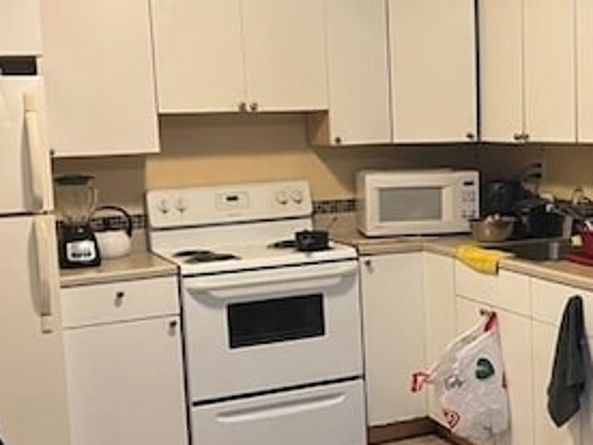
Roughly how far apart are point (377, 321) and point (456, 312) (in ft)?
1.24

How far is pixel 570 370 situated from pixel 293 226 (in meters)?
1.80

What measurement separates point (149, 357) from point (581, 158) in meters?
2.03

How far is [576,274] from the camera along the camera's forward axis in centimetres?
337

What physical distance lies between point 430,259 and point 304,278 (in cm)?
60

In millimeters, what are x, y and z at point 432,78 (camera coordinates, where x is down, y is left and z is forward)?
(-641, -610, 4478)

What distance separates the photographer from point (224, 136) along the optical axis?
4700 millimetres

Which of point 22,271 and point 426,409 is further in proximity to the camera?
point 426,409

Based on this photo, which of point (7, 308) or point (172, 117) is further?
point (172, 117)

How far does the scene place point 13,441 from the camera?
3.77m

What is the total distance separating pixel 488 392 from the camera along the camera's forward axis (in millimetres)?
3831

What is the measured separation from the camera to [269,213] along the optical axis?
470 cm

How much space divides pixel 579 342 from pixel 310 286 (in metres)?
1.27

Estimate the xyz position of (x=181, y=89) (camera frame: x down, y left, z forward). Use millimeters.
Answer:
(-554, 472, 4304)

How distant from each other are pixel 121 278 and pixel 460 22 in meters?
1.81

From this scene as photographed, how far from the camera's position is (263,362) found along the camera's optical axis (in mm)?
4159

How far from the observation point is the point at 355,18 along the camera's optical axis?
4515mm

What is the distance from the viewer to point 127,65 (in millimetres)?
4203

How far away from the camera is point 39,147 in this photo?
12.2 ft

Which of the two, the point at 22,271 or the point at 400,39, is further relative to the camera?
the point at 400,39

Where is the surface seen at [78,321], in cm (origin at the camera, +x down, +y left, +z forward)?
(38, 82, 391)
